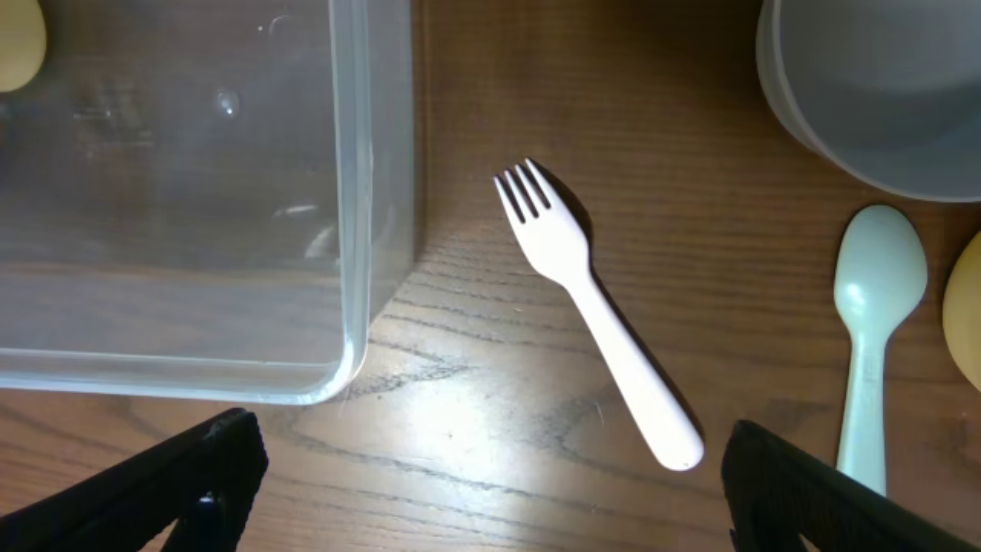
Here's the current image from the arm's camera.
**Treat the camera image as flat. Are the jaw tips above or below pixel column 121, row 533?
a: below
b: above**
b

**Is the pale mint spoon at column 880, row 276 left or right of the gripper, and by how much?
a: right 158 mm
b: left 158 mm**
a

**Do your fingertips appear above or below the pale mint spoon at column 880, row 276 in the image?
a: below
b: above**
a

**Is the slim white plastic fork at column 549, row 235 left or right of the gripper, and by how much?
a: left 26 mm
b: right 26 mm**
b

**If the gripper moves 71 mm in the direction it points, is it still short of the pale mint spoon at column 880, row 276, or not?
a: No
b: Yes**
b

